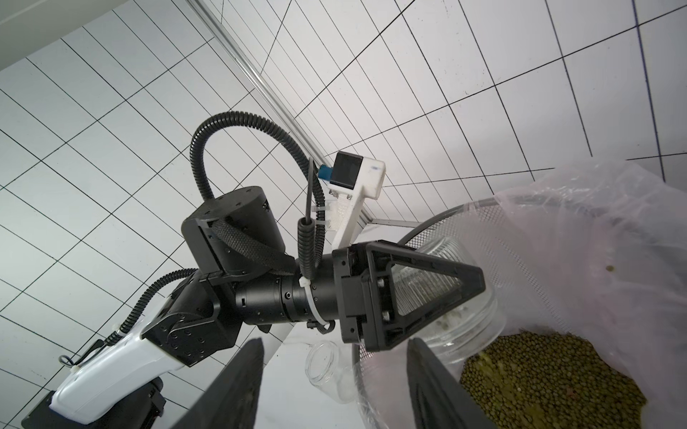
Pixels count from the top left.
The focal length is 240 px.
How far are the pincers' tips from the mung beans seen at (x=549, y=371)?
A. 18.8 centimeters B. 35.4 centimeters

B

